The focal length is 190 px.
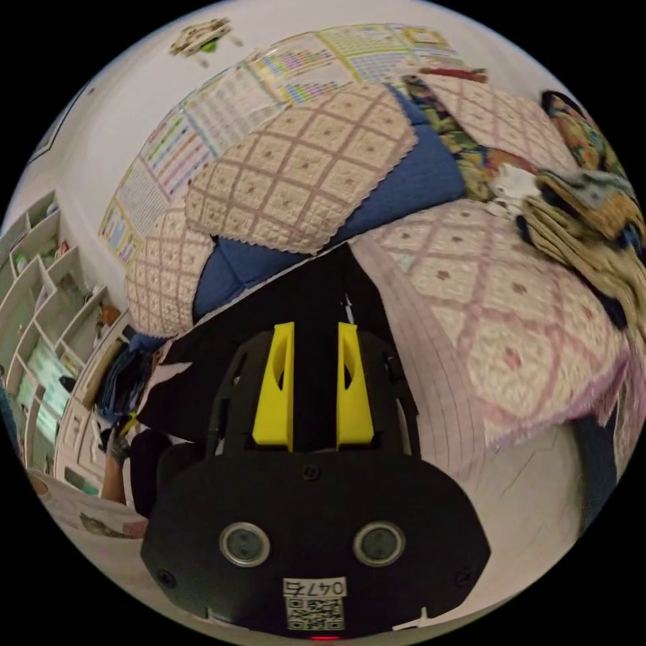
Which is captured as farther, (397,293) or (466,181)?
(466,181)

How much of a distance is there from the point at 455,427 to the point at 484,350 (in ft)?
0.50

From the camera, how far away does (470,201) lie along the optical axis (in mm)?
627

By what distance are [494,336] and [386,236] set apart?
57.8 cm

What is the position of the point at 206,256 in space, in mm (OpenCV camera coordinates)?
(-694, -406, 922)

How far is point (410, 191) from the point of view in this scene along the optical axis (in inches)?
24.91

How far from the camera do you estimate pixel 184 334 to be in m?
1.10

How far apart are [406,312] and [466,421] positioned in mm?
251

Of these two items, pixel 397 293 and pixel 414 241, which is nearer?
pixel 397 293

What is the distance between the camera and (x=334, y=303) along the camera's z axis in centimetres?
54.3

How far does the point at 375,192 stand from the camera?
64.3cm

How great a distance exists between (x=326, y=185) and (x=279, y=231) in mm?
285

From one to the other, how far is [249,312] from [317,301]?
349mm

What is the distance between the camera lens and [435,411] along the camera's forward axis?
263 millimetres

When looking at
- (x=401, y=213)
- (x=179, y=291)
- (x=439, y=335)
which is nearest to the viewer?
(x=439, y=335)

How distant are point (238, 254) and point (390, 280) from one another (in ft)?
2.56

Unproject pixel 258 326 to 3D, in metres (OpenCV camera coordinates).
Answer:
(-0.247, -0.001, 0.658)

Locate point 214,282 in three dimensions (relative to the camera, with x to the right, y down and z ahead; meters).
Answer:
(-0.654, -0.261, 0.977)

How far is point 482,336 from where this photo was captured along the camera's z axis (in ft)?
0.98

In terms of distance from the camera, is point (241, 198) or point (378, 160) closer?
point (378, 160)

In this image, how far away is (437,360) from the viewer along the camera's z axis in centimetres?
29.8

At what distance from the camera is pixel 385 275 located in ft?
1.67

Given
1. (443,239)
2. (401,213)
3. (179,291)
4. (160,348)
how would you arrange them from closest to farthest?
(443,239)
(401,213)
(179,291)
(160,348)
